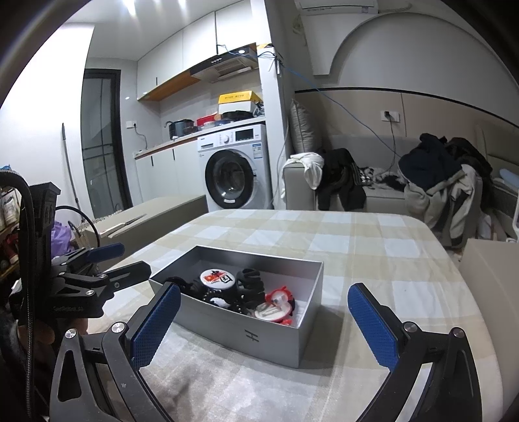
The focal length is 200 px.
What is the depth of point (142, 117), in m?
2.003
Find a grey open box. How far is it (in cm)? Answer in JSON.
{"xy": [246, 337], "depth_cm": 15.8}
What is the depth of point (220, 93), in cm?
187.3
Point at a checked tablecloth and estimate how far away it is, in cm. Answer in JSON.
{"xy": [356, 253], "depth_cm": 33.4}
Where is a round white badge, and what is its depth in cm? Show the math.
Pixel: (218, 278)
Endpoints: (199, 278), (235, 280)
Size in pixels = sqrt((235 - 199)^2 + (280 - 278)^2) = 36 px
Real size ≈ 4.4 cm
Distance from the camera = focal length * real size / size in pixels = 200 * 4.4 / 36 = 24.4 cm
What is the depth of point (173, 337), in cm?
19.4
